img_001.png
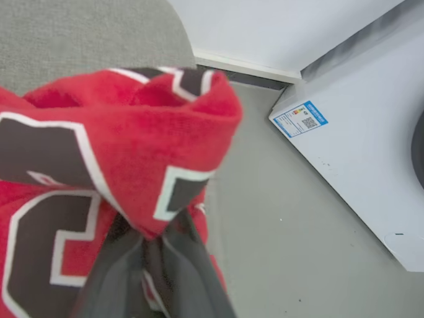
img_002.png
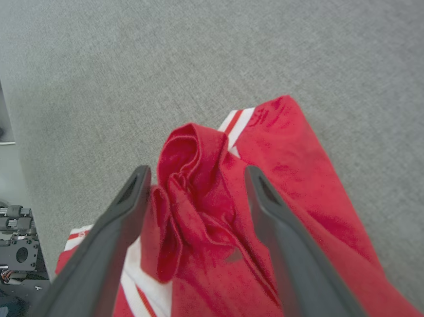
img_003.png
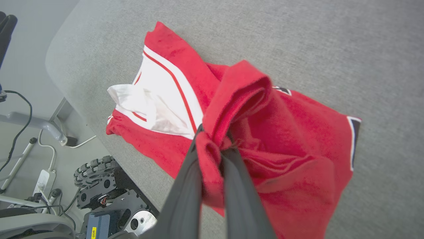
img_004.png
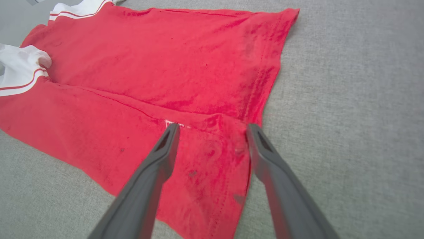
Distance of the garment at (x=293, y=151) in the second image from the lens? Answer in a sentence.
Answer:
The photo places the garment at (x=293, y=151) in the second image at a depth of 12.8 centimetres.
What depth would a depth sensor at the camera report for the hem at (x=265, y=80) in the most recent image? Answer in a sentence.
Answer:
Seen from the camera, the hem at (x=265, y=80) in the most recent image lies at a depth of 16.1 centimetres.
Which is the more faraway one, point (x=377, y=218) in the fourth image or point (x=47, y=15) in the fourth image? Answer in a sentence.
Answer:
Comparing point (x=47, y=15) in the fourth image and point (x=377, y=218) in the fourth image, the more distant object is point (x=47, y=15) in the fourth image.
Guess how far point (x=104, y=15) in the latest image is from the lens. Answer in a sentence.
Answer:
Looking through the camera, point (x=104, y=15) in the latest image is about 28.3 centimetres away.
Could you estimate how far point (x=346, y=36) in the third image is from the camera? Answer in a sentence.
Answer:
The distance from the camera to point (x=346, y=36) in the third image is 16.6 centimetres.
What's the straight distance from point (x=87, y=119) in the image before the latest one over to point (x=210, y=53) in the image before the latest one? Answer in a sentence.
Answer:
Point (x=87, y=119) in the image before the latest one and point (x=210, y=53) in the image before the latest one sit about 26.4 centimetres from each other.
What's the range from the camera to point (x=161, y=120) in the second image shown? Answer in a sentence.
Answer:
Point (x=161, y=120) in the second image shown is at a depth of 17.9 centimetres.
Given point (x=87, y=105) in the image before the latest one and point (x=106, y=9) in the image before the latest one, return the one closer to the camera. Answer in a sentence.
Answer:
Of point (x=87, y=105) in the image before the latest one and point (x=106, y=9) in the image before the latest one, nearest the camera position is point (x=87, y=105) in the image before the latest one.
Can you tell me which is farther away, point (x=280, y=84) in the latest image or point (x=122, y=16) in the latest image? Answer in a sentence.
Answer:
Ranking point (x=280, y=84) in the latest image and point (x=122, y=16) in the latest image by depth, the farther comes out as point (x=122, y=16) in the latest image.
